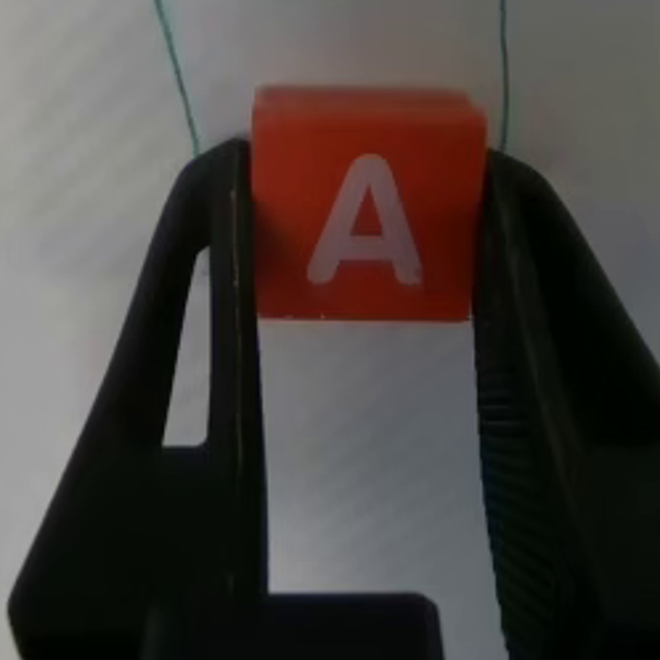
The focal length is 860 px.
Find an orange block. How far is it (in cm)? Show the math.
Location: (364, 155)
Opposite edges: (255, 204), (478, 204)
Size in the image = 478 - 255 = 223 px
True size ~ 2.8 cm
Distance from the camera = focal length * true size / size in the image = 860 * 2.8 / 223 = 10.8 cm
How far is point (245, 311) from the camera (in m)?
0.09
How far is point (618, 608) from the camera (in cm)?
6.2
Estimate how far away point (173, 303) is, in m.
0.10
